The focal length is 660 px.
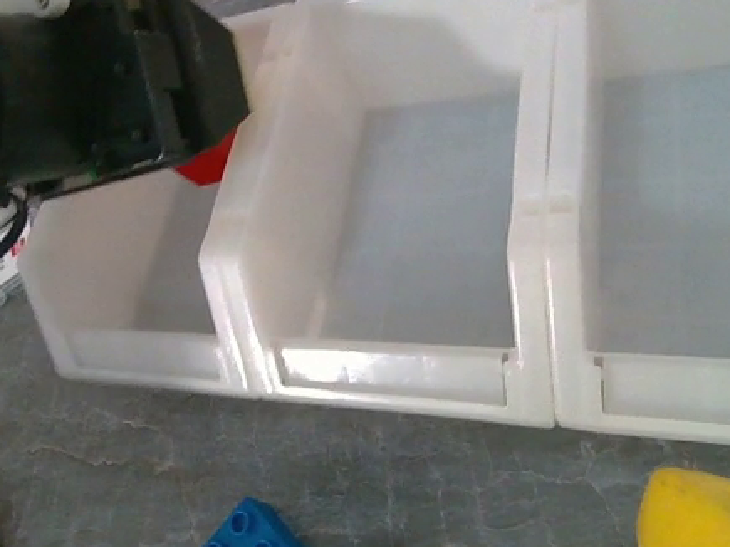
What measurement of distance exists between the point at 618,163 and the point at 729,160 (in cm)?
4.1

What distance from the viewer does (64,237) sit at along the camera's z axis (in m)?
0.308

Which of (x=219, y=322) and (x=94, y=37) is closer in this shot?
(x=94, y=37)

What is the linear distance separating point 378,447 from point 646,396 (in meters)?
0.111

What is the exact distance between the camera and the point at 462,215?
12.31 inches

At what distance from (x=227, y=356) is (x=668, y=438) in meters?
0.166

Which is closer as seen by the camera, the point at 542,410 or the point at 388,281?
the point at 542,410

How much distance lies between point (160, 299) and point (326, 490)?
144mm

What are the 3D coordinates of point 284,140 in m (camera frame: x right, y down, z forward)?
(-0.035, -0.057, 0.277)

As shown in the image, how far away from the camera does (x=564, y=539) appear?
9.47 inches

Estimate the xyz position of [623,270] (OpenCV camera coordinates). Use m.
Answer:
(0.103, -0.001, 0.273)

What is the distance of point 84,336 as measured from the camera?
0.309 metres

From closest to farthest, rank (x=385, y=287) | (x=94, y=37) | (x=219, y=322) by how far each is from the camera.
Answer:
(x=94, y=37)
(x=219, y=322)
(x=385, y=287)

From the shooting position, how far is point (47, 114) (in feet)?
0.652

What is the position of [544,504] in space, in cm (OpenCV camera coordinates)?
(6.5, 8.4, 24.8)

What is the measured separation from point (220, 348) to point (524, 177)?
0.140 metres

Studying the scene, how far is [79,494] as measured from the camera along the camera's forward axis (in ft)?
1.066

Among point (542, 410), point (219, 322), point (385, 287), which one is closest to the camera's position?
point (542, 410)

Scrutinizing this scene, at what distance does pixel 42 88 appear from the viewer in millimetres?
196

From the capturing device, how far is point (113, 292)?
1.106ft

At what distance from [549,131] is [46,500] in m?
0.302

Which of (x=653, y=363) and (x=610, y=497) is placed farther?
(x=610, y=497)

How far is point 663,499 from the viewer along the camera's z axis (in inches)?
3.64
